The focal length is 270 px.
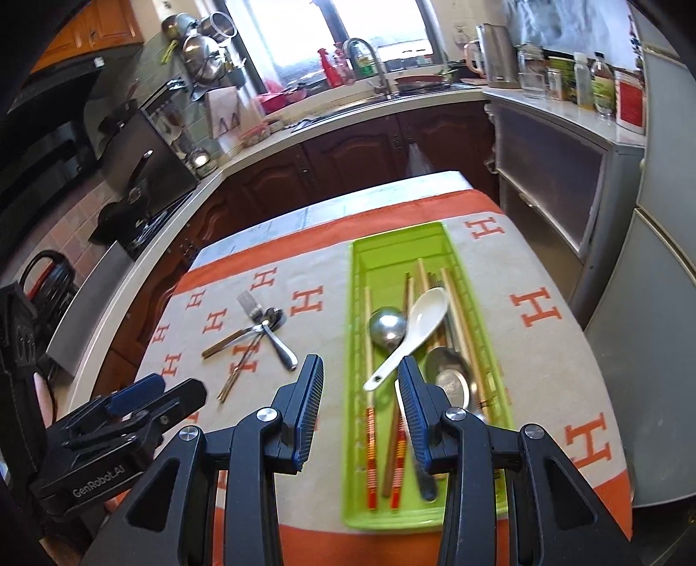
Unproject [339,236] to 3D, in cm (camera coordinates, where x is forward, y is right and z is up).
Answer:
(42.7, -3.4, 10.4)

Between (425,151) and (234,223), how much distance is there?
2.634 ft

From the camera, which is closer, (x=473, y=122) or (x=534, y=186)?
(x=534, y=186)

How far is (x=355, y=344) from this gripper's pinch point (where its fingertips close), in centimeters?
11.1

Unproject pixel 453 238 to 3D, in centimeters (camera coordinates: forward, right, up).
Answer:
(34.1, 12.7, 8.4)

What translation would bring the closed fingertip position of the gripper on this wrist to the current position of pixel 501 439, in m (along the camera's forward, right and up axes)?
(-0.060, 0.045, -0.009)

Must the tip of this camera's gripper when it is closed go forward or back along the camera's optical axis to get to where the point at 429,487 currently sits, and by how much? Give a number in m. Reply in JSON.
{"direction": "forward", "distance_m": 0.031}

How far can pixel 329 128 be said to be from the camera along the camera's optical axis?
815 millimetres

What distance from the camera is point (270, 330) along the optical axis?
32.9 cm

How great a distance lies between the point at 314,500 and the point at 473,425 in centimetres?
18.8

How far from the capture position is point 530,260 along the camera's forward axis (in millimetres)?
277

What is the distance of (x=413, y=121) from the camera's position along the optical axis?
2.625ft

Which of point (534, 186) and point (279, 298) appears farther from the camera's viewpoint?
point (534, 186)

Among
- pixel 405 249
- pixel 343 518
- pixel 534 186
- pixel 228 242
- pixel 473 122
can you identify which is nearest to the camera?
pixel 343 518

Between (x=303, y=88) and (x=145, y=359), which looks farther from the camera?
(x=303, y=88)

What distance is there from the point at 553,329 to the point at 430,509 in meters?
0.199

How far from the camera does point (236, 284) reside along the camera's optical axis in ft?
1.426

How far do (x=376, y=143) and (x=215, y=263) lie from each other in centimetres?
71.4

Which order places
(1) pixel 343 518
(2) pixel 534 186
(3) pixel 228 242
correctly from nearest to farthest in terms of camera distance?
(1) pixel 343 518 → (3) pixel 228 242 → (2) pixel 534 186

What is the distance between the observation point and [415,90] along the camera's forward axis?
33.61 inches

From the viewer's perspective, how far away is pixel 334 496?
0.180m

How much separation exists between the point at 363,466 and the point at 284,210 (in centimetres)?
106.4

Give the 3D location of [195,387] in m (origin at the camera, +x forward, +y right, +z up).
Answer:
(0.132, -0.099, -0.052)

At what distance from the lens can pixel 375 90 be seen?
100.5cm

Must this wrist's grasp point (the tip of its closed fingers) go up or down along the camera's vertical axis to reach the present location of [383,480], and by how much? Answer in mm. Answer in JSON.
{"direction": "down", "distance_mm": 107}

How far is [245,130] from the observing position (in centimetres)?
110.6

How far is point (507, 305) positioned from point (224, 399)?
0.340 m
